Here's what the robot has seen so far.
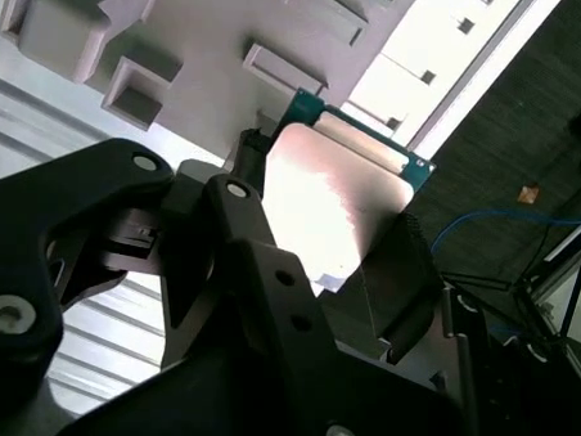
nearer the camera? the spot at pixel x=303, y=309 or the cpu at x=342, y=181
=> Depth-wise, of the spot at pixel x=303, y=309 and the cpu at x=342, y=181, the nearer is the spot at pixel x=303, y=309.
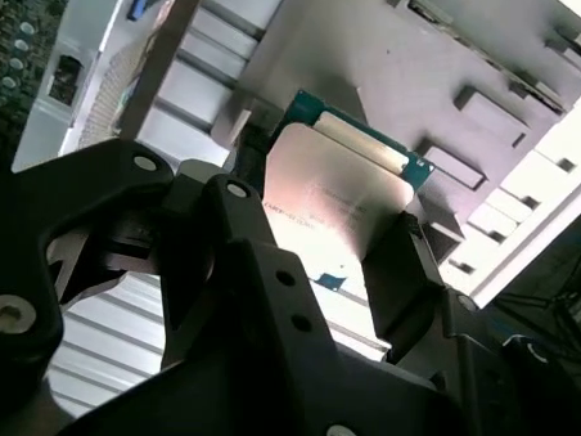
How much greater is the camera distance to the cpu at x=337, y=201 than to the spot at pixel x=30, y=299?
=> The difference in camera distance, the cpu at x=337, y=201 minus the spot at pixel x=30, y=299, is 3.2 in.
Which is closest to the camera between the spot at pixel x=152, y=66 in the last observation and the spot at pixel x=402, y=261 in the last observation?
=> Between the spot at pixel x=152, y=66 in the last observation and the spot at pixel x=402, y=261 in the last observation, the one that comes first in depth is the spot at pixel x=402, y=261 in the last observation.
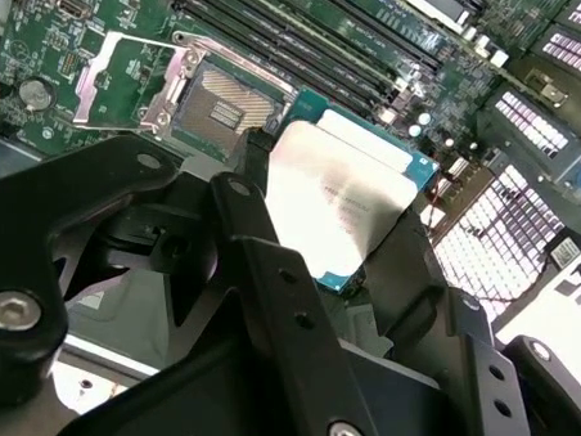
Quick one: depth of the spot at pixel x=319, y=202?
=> The distance from the camera to the spot at pixel x=319, y=202 is 6.1 in.
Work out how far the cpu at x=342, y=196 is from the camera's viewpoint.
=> The estimated depth of the cpu at x=342, y=196 from the camera is 6.1 in.
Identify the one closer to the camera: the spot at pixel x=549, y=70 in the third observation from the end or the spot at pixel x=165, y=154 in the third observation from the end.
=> Of the spot at pixel x=549, y=70 in the third observation from the end and the spot at pixel x=165, y=154 in the third observation from the end, the camera is closer to the spot at pixel x=165, y=154 in the third observation from the end.
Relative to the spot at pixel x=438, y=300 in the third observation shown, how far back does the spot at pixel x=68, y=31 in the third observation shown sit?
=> Behind the spot at pixel x=438, y=300 in the third observation shown, at a greater camera distance, sits the spot at pixel x=68, y=31 in the third observation shown, by 7.6 in.
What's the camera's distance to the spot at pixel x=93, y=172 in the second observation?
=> Seen from the camera, the spot at pixel x=93, y=172 in the second observation lies at a depth of 3.8 in.
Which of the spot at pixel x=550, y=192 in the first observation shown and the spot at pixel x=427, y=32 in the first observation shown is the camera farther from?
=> Comparing the spot at pixel x=427, y=32 in the first observation shown and the spot at pixel x=550, y=192 in the first observation shown, the more distant object is the spot at pixel x=550, y=192 in the first observation shown.
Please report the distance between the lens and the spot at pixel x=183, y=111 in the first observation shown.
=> From where the picture was taken, the spot at pixel x=183, y=111 in the first observation shown is about 14.0 in away.
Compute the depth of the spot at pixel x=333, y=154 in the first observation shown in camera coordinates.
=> The camera is separated from the spot at pixel x=333, y=154 in the first observation shown by 5.7 in.
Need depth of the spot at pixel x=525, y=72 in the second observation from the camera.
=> The spot at pixel x=525, y=72 in the second observation is at a depth of 14.1 in.
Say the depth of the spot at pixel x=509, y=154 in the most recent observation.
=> The camera sees the spot at pixel x=509, y=154 in the most recent observation at a depth of 12.6 in.
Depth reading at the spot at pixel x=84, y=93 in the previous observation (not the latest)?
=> The spot at pixel x=84, y=93 in the previous observation (not the latest) sits 8.0 in from the camera.
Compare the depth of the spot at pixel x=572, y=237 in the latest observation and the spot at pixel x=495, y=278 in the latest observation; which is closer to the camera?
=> Between the spot at pixel x=572, y=237 in the latest observation and the spot at pixel x=495, y=278 in the latest observation, the one closer to the camera is the spot at pixel x=572, y=237 in the latest observation.
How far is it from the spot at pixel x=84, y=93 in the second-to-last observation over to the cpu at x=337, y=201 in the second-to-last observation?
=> The straight-line distance between the spot at pixel x=84, y=93 in the second-to-last observation and the cpu at x=337, y=201 in the second-to-last observation is 4.7 in.
